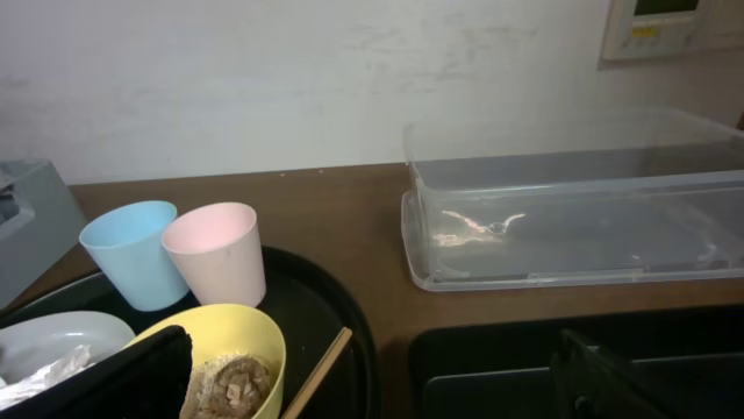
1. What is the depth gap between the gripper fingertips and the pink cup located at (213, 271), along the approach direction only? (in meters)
0.177
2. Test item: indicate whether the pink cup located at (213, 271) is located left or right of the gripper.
left
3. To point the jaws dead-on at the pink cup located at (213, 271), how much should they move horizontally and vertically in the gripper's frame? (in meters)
left: 0.124; down: 0.098
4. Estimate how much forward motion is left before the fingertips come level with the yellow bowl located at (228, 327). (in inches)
5.8
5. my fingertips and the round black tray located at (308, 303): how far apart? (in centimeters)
25.4
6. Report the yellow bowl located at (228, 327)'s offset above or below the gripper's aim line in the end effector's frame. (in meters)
down: 0.128
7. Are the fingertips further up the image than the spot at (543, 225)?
no
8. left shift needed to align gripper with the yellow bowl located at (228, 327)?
yes
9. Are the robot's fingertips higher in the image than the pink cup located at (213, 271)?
no
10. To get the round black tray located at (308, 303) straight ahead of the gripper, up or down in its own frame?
down
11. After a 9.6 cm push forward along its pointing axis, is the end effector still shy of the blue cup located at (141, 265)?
yes
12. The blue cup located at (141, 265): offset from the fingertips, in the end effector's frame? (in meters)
left: 0.195; down: 0.106; forward: 0.197
